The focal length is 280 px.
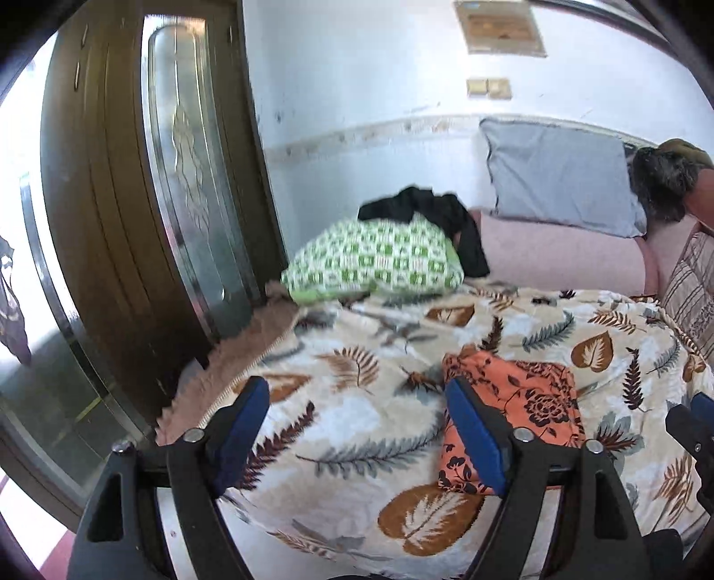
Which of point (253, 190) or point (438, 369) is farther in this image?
point (253, 190)

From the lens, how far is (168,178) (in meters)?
0.749

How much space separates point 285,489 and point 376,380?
0.882ft

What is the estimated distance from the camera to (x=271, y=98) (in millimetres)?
1027

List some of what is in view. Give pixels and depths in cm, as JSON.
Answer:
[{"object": "wooden door", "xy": [155, 201], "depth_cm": 71.2}, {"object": "black garment", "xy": [427, 214], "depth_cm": 80.1}, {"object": "green checked pillow", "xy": [374, 263], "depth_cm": 71.6}, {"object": "grey pillow", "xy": [558, 178], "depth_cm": 64.3}, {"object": "leaf-print blanket", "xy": [357, 401], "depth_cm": 46.5}, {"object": "pink bolster", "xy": [558, 259], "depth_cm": 64.7}]

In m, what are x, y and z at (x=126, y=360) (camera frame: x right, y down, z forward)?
(-0.773, 0.180, 0.668)

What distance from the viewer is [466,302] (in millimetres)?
725

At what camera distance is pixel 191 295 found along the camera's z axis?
0.919m

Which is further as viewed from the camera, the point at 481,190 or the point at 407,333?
the point at 481,190

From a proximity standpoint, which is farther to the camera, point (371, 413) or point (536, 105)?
point (536, 105)

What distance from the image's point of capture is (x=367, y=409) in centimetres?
44.4

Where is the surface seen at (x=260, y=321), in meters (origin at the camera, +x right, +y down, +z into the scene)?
(-0.282, 0.041, 0.770)

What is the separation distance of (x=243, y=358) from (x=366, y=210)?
1.789ft

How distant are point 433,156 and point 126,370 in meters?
1.359

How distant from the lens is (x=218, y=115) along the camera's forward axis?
859 millimetres

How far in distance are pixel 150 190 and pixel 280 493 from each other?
0.975 meters

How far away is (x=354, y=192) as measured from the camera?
44.28 inches

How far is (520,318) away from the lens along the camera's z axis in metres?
0.614
